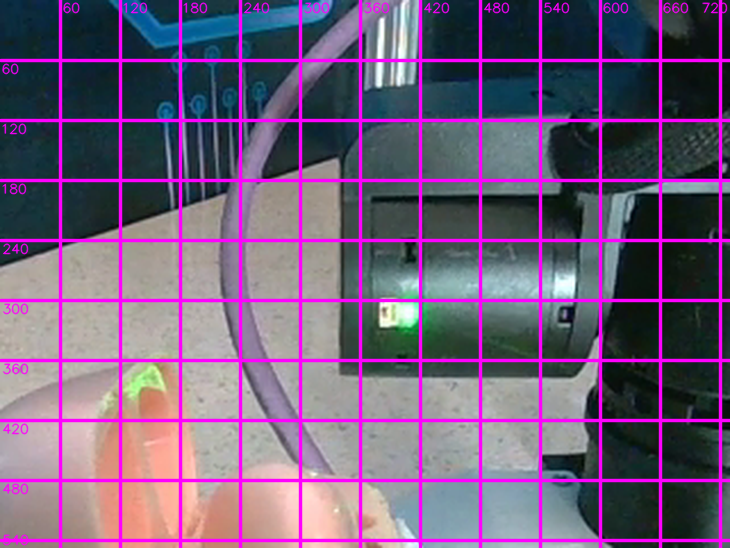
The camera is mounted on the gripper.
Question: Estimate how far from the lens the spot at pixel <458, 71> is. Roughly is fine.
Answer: 36 in

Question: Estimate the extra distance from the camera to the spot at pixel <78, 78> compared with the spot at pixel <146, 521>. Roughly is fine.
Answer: 24 in

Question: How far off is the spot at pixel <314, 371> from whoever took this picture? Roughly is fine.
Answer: 21 in

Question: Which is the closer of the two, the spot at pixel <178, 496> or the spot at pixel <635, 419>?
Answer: the spot at pixel <178, 496>

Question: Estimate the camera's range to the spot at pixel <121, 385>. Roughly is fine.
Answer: 3 in

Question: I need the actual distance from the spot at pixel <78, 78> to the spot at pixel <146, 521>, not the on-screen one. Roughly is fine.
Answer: 26 in

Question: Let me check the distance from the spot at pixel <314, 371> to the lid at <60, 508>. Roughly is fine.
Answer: 19 in

